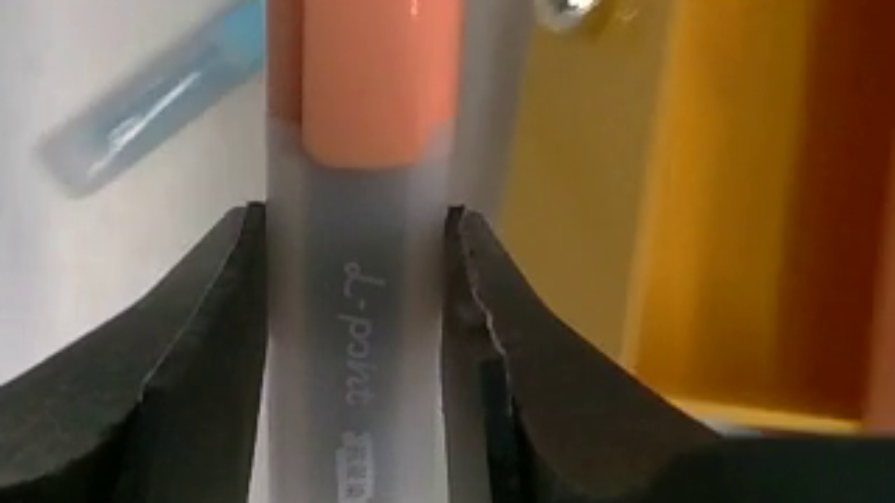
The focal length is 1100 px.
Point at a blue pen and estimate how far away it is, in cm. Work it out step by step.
Position in the image: (219, 54)
Endpoints: (146, 66), (187, 122)
Apparent size = √((187 − 146)² + (122 − 66)²) = 69 px
True size ≈ 2.6 cm
Distance = focal length × true size / apparent size = 1100 × 2.6 / 69 = 41.4 cm
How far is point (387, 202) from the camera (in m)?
0.132
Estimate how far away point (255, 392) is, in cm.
12.7
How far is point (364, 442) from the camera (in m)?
0.141
